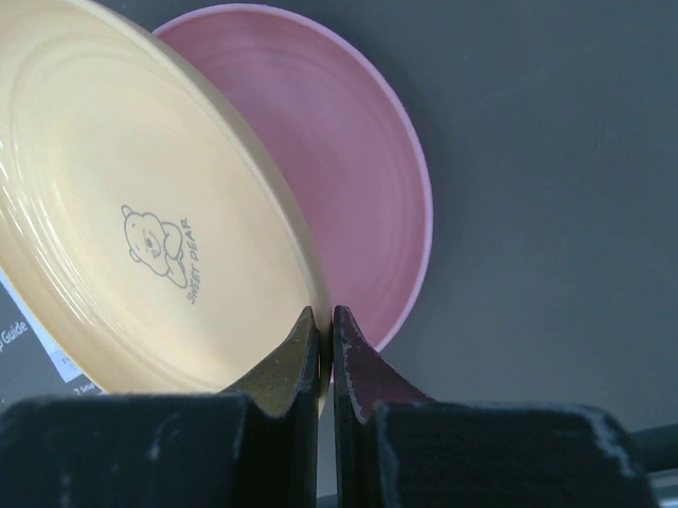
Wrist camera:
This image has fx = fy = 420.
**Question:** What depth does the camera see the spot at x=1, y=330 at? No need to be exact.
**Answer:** Its depth is about 32 centimetres.

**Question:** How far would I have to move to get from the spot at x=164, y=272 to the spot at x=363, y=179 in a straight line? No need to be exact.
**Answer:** Approximately 10 centimetres.

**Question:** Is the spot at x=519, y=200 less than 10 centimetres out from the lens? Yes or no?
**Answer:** no

